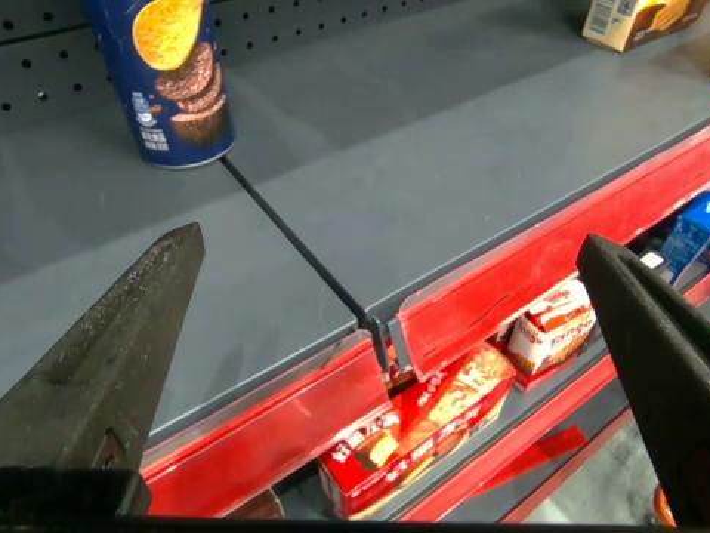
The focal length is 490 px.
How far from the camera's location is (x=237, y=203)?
0.271 meters

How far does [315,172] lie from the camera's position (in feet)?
0.946

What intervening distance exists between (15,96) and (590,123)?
0.403 metres

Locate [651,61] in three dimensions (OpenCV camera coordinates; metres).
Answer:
(0.235, -0.162, 0.384)

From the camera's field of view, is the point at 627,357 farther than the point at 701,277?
No

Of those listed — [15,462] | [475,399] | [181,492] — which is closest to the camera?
[15,462]

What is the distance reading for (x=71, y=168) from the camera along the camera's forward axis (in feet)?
0.993

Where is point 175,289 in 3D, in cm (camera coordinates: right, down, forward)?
(-4.1, 0.5, 11.1)

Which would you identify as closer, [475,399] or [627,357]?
[627,357]

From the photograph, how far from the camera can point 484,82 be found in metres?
0.360

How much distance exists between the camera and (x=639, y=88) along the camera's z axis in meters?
0.357

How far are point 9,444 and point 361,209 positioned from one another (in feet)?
0.703

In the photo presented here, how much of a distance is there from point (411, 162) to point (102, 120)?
222mm

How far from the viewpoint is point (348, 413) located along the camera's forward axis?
22.7 centimetres

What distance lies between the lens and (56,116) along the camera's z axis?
1.158 feet

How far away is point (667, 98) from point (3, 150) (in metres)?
0.464

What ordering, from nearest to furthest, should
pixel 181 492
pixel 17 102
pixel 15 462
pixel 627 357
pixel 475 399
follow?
pixel 15 462 < pixel 627 357 < pixel 181 492 < pixel 17 102 < pixel 475 399

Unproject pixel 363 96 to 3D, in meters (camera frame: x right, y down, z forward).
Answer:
(0.006, -0.121, 0.347)

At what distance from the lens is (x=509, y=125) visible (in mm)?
324

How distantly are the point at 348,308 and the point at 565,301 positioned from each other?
42.4 cm

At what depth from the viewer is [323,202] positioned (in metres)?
0.271

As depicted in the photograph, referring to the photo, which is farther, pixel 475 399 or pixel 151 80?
pixel 475 399
